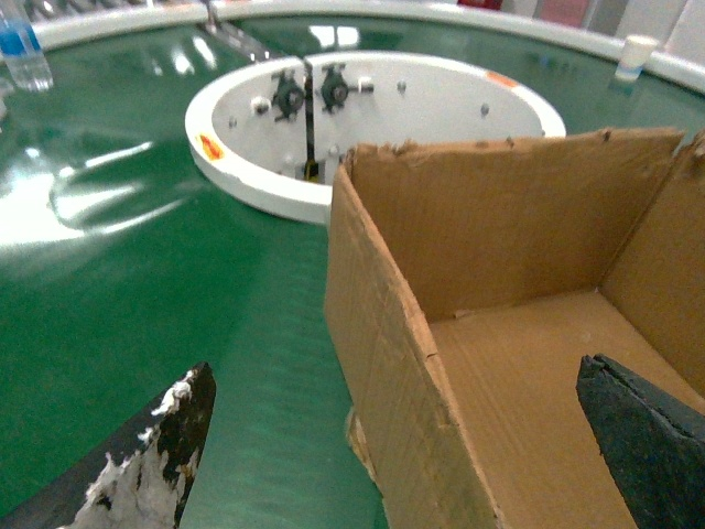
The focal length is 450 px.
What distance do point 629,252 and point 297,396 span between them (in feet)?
1.19

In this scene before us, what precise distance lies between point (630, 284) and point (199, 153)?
548 mm

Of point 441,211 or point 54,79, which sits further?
point 54,79

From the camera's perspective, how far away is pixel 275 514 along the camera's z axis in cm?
31.5

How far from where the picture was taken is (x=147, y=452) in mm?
71

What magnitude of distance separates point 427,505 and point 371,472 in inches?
5.13

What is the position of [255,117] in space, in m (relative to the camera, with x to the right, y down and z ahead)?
(-0.202, -0.301, 0.839)

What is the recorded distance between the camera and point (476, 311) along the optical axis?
1.527 feet

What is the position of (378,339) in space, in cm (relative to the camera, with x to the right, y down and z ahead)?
(0.9, 3.6, 25.0)

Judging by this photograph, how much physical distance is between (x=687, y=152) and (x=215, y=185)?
53.5 cm

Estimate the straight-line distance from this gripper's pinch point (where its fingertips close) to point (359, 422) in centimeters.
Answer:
27.7

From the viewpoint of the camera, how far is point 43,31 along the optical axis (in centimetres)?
87.1

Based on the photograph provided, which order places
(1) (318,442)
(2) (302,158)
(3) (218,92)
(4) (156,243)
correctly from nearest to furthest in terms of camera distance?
(1) (318,442) < (4) (156,243) < (3) (218,92) < (2) (302,158)

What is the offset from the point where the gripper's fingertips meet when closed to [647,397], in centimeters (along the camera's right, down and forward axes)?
(4.4, 0.0, -1.8)

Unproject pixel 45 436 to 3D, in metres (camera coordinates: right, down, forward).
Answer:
(-0.247, 0.126, 0.346)

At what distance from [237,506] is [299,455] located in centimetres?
5.5

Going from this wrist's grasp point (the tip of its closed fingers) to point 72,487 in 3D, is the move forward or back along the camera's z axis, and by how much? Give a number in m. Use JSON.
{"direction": "back", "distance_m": 0.038}

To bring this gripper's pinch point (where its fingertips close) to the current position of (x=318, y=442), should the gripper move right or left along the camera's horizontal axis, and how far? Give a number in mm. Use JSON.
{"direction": "left", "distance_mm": 43}

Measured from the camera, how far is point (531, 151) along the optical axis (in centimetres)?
35.0

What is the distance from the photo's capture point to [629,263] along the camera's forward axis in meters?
0.46

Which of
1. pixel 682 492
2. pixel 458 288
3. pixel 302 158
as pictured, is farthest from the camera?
pixel 302 158

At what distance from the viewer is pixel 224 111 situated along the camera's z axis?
75.0 centimetres

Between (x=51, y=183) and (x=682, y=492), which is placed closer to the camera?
(x=682, y=492)

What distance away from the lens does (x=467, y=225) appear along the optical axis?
1.251 ft

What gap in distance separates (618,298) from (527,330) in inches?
4.58

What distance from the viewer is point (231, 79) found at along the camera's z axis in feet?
2.62

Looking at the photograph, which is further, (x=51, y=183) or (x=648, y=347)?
(x=51, y=183)
